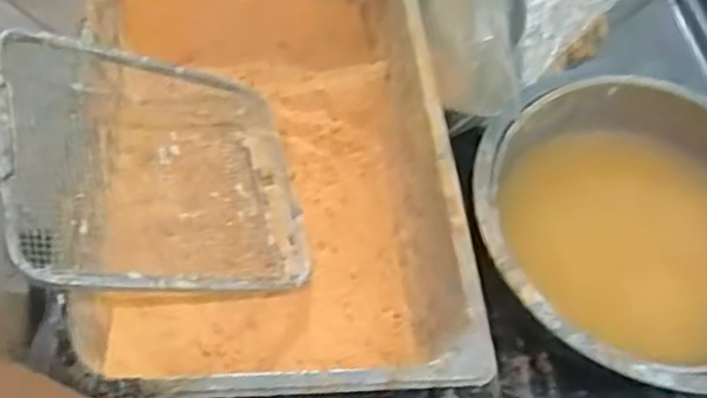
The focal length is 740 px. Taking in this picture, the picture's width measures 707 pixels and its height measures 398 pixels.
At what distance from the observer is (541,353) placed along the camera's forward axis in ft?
2.351

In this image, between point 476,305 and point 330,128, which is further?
point 330,128

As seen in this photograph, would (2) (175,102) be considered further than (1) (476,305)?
Yes

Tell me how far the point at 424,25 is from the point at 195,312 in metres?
0.354

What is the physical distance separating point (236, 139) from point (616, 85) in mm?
374

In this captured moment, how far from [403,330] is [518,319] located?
112mm

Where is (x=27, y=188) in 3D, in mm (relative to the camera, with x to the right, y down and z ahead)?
(-256, -8, 551)

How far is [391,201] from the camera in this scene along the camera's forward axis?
2.511ft

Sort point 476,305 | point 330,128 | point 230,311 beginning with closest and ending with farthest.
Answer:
point 476,305
point 230,311
point 330,128

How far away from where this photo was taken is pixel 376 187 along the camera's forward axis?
0.775 metres

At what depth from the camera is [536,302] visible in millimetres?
621

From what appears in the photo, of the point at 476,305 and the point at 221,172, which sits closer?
the point at 476,305

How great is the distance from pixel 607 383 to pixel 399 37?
0.378 metres

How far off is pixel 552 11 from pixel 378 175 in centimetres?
30.2

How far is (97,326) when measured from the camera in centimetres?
60.9

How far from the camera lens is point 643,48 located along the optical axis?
952 mm

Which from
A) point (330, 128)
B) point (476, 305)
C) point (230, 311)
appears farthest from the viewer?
point (330, 128)

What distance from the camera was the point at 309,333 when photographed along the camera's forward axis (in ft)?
2.282

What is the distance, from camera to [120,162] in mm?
724

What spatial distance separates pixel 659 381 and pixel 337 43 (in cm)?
49.8

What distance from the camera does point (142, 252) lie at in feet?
2.260

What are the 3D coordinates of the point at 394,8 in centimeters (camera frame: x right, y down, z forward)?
(3.8, -19.5, 75.7)

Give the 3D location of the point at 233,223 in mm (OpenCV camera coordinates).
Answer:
(-118, 23, 701)
